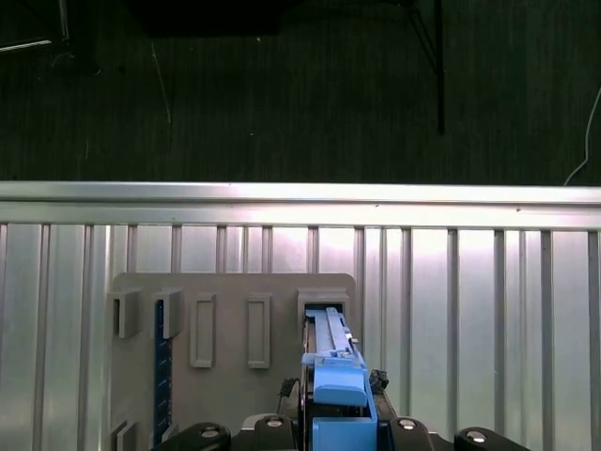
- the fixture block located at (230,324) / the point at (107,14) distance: 123.2cm
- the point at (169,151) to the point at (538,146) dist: 109.4cm
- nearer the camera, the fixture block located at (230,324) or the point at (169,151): the fixture block located at (230,324)
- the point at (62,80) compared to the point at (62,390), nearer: the point at (62,390)
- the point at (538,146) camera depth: 108.2cm
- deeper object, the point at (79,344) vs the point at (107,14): the point at (107,14)
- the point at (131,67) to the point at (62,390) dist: 107.5cm
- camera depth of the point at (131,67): 112.6cm
